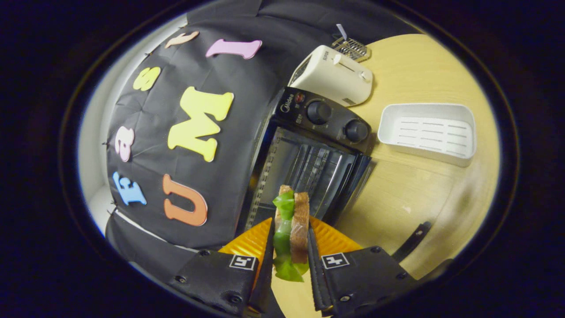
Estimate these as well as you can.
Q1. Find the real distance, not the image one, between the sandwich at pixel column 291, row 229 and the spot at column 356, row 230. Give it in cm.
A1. 16.8 centimetres.

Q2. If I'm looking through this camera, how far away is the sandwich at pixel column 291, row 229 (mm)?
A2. 109 millimetres.

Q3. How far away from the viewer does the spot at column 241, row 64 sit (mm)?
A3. 484 millimetres.

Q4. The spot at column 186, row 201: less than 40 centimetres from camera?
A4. No.

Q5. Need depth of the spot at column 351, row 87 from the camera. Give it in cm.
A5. 22.4 centimetres.

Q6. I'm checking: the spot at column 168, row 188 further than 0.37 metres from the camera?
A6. Yes.

